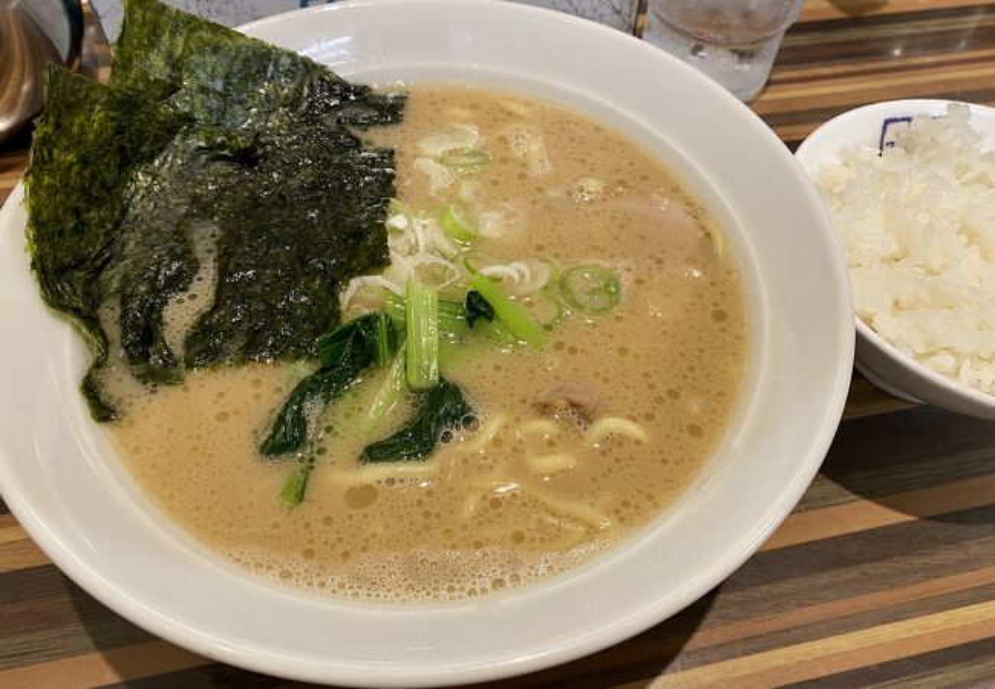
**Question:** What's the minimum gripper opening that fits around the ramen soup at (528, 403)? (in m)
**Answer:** 0.163 m

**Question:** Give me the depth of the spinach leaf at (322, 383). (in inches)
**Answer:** 11.9 in

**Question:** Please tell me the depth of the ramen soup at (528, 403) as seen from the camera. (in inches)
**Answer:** 11.9 in

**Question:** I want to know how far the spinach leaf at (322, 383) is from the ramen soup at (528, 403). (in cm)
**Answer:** 5.7 cm

